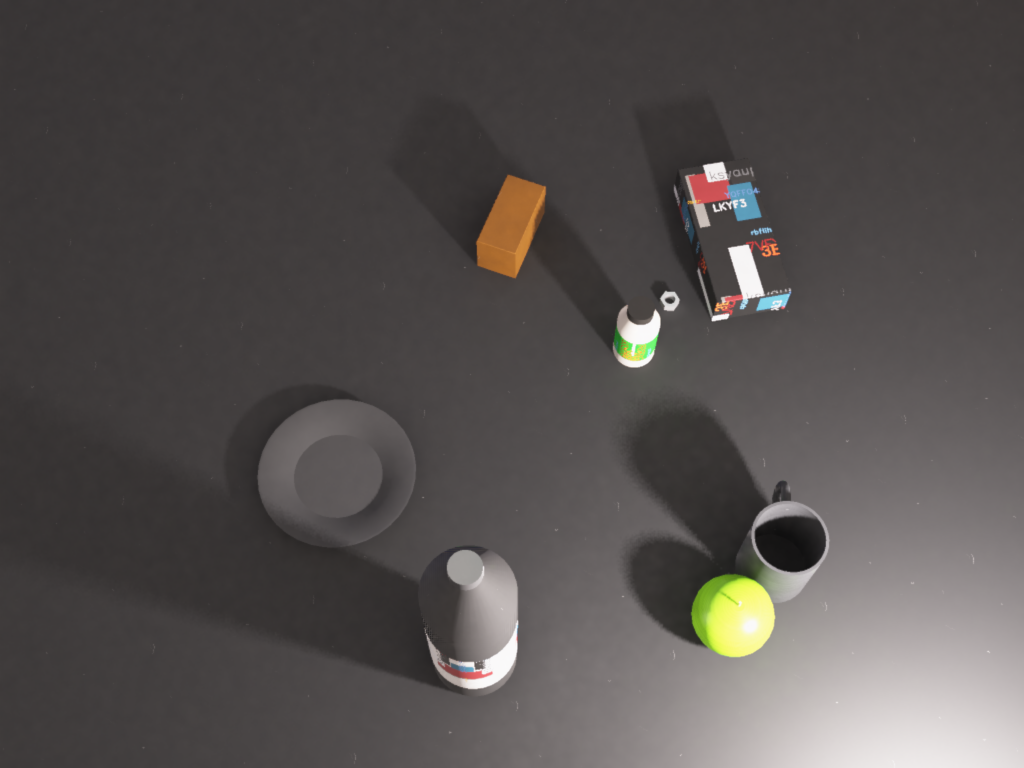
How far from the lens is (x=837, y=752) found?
1.318 metres

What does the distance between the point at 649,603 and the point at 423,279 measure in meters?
0.466

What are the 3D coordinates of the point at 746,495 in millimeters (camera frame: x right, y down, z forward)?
(258, 123, 1433)

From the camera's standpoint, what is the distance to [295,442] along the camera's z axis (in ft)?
4.752

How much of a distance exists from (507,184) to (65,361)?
551 mm

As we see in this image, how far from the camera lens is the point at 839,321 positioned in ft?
4.998

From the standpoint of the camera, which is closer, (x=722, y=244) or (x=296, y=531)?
(x=296, y=531)

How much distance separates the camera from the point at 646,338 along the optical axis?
4.710ft

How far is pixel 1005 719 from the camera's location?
133.2cm

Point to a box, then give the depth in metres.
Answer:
(511, 226), 1.510 metres

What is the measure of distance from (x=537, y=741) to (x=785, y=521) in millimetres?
343

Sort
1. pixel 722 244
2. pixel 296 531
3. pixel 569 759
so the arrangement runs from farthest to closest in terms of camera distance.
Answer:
pixel 722 244, pixel 296 531, pixel 569 759

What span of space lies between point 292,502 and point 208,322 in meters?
0.253

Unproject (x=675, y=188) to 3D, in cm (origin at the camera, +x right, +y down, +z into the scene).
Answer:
(19.9, -23.8, 158.8)

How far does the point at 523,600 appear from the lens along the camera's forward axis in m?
1.384

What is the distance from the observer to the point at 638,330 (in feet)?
4.685

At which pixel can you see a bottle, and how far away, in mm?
(636,332), 1430 mm

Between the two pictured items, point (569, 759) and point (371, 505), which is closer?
point (569, 759)

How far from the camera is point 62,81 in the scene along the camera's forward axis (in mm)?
1667
